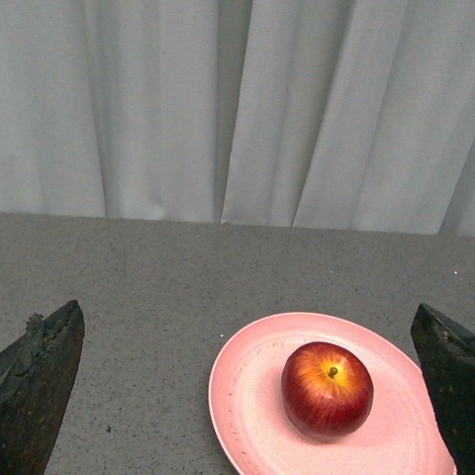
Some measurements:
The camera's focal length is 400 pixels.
Operator: Which way should the apple be pushed to move it toward the nearest side edge of the photo, left or right?
A: left
B: right
Robot: B
Operator: Which side should I shove the apple from, right or left, so it slides out of the frame across the more distant side edge?
A: right
B: left
Robot: A
